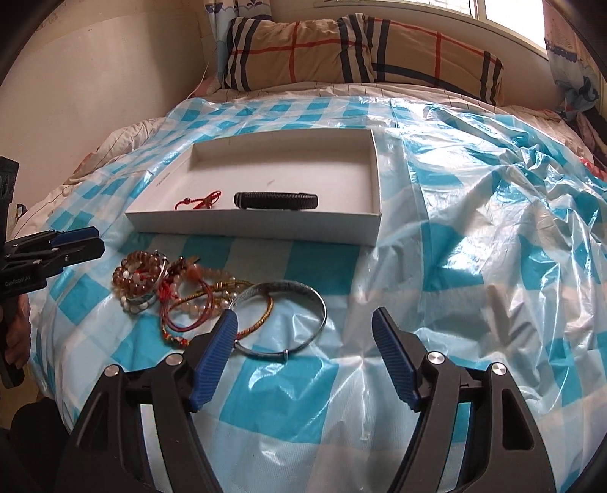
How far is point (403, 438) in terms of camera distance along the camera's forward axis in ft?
0.259

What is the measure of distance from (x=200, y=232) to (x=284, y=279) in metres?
0.107

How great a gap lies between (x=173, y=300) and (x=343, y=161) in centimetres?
25.5

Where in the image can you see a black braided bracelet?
(276, 200)

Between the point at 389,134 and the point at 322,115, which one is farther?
the point at 322,115

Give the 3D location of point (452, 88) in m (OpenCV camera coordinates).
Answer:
(0.550, -0.617, 0.572)

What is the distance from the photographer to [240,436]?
0.290 feet

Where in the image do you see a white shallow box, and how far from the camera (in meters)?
[250, 226], 0.199 meters

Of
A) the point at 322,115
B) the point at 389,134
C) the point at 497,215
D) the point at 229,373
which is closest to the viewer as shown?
the point at 229,373

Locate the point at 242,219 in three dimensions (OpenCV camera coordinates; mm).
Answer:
(-54, -30, 195)

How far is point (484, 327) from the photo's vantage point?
0.381 feet

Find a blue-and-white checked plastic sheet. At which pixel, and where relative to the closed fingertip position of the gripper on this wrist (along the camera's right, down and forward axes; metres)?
[493, 228], offset (0.172, -0.061, 0.032)

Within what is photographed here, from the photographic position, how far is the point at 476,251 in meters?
0.150

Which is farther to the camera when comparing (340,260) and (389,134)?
(389,134)

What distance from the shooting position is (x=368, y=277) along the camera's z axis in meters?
0.167

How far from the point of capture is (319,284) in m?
0.173

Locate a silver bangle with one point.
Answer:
(281,319)

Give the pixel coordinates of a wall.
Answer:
(95, 76)

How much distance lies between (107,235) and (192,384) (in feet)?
0.978

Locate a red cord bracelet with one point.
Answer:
(203, 202)

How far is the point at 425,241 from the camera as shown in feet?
0.519

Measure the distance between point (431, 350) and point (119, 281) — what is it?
0.880ft

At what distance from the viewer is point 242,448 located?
3.27 inches
